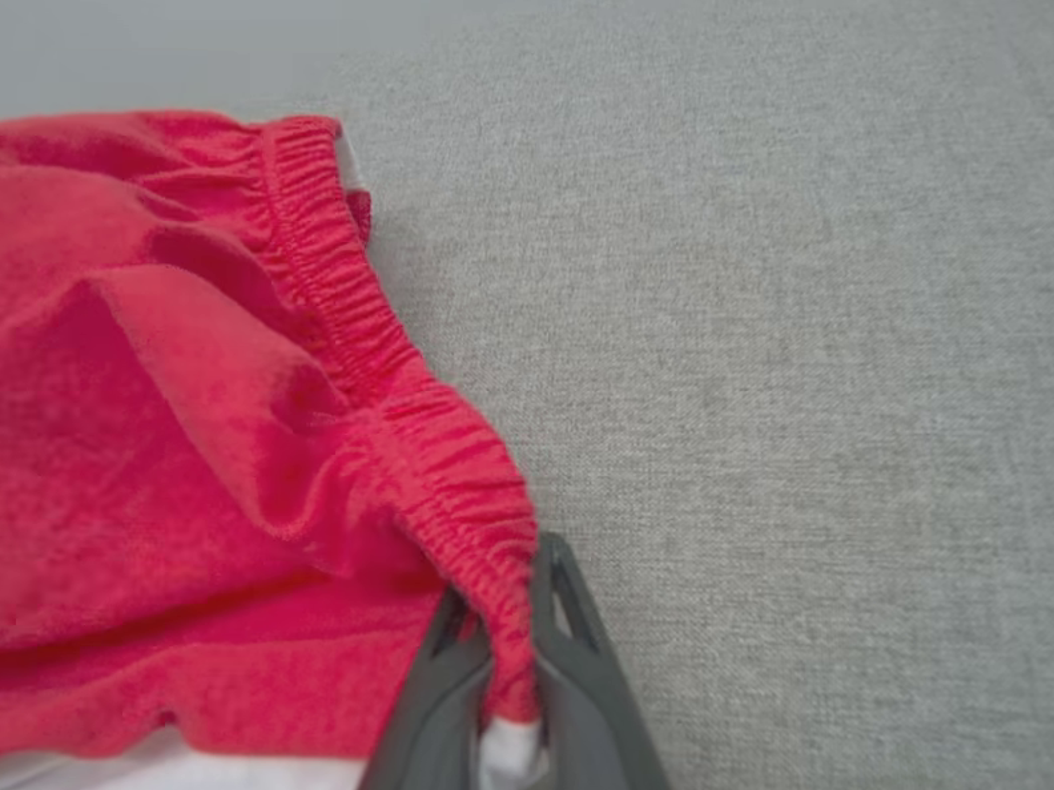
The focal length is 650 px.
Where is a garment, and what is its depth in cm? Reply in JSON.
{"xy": [107, 515], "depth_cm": 11.5}
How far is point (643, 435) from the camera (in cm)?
14.0
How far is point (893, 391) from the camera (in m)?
0.132
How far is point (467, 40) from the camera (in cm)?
27.9
